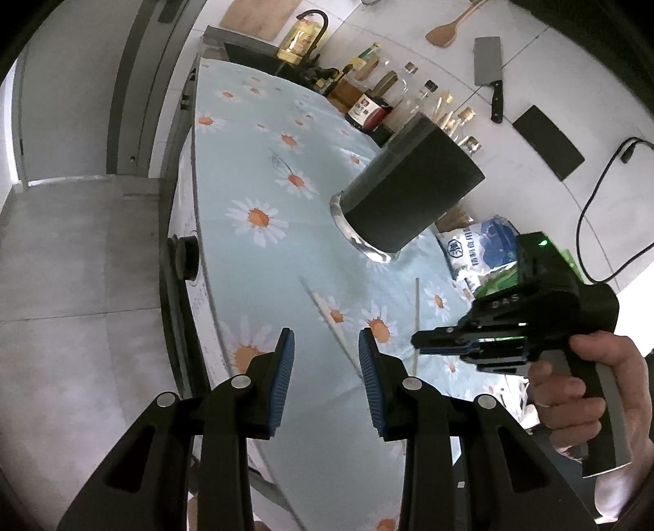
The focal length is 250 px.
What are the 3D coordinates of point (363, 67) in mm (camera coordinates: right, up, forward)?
(104, 606, 554)

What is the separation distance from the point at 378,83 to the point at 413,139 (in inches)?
18.88

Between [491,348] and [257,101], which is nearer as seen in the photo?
[491,348]

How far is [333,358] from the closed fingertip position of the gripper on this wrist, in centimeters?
7.6

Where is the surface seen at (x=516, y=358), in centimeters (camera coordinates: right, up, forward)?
(16.6, -7.5, 16.8)

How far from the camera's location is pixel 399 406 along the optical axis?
2.76 inches

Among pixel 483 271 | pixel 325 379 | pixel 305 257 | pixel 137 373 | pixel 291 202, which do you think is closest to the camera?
pixel 325 379

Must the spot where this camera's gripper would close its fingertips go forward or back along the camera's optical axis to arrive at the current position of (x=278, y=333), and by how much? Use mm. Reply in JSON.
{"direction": "forward", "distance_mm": 52}

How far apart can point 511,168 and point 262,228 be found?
1.762ft

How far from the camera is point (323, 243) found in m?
0.27

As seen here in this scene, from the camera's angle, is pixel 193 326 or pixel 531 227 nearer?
pixel 193 326

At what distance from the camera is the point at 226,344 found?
6.11 inches

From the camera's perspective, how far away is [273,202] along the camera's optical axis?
25.5 cm

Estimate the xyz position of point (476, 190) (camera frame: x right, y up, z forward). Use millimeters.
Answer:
(340, 190, 488)

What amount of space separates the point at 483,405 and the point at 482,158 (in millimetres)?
592

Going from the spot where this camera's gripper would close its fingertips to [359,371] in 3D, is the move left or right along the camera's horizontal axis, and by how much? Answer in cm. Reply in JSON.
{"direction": "right", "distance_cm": 2.7}

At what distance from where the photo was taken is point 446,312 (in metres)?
0.35

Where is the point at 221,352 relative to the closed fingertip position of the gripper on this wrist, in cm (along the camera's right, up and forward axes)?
(-7.1, -1.8, 2.2)

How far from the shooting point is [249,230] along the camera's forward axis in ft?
0.71

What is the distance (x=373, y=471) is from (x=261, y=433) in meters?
0.15

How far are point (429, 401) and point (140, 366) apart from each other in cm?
102.8

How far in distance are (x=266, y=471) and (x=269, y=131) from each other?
0.41 metres

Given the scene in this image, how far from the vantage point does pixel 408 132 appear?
0.738 ft

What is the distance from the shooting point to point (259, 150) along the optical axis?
29.4 cm

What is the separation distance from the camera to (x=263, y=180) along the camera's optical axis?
266 millimetres

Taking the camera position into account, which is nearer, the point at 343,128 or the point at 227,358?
the point at 227,358

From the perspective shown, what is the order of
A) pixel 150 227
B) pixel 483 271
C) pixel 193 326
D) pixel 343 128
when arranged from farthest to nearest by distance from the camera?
pixel 150 227 → pixel 343 128 → pixel 483 271 → pixel 193 326
